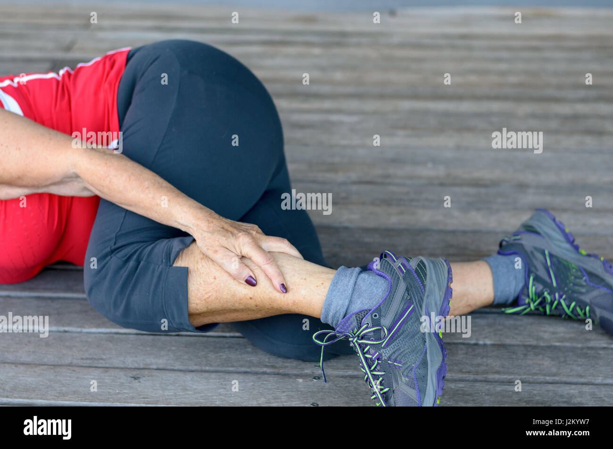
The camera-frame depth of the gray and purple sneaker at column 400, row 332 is 111.8cm.
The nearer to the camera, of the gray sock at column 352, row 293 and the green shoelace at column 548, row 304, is the gray sock.
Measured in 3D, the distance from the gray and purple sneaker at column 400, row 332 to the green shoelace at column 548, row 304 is 32.7cm.
